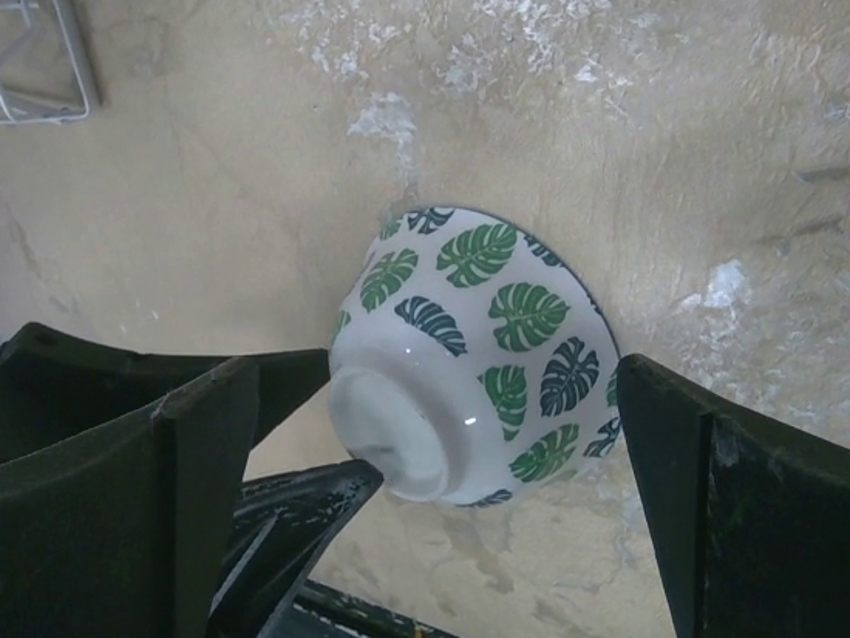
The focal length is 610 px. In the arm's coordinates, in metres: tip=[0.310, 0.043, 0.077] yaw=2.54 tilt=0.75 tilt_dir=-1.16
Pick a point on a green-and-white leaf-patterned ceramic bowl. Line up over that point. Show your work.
Green-and-white leaf-patterned ceramic bowl: at (476, 354)
Where the gripper would land: (560, 271)
Offset right in the image ≈ -0.008 m
Offset up in the image ≈ -0.016 m
Image right, in the arm's axes = (cos(yaw), sin(yaw)) = (cos(2.54), sin(2.54)) = (-0.824, 0.566)
Image up, in the arm's axes = (-sin(yaw), cos(yaw)) = (-0.566, -0.824)
Move = offset right × image right + offset up × image up = -0.008 × (-0.824, 0.566) + (-0.016) × (-0.566, -0.824) = (0.016, 0.009) m
Target = tip + move = (0.310, 0.043) + (0.016, 0.009) = (0.326, 0.052) m
Distance to move = √(0.016² + 0.009²) = 0.018 m
Lined up to begin with (within 0.02 m)? 0.018 < 0.02, so yes
